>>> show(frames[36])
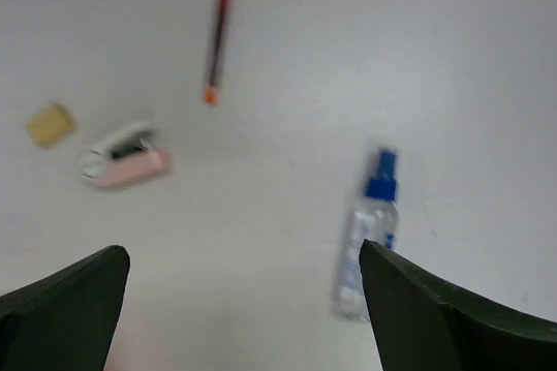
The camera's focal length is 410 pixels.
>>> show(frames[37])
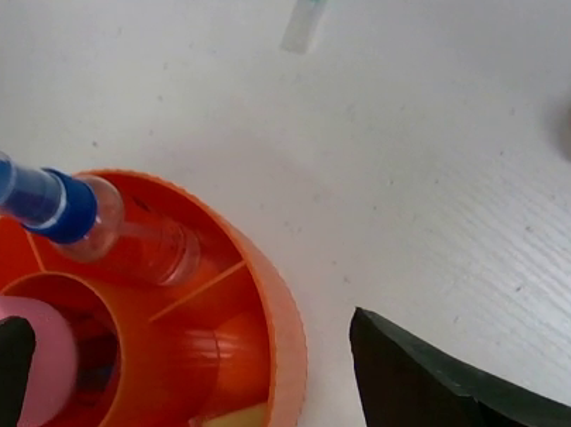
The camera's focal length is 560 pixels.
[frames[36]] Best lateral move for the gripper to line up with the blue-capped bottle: right.
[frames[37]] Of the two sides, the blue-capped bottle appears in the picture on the left.
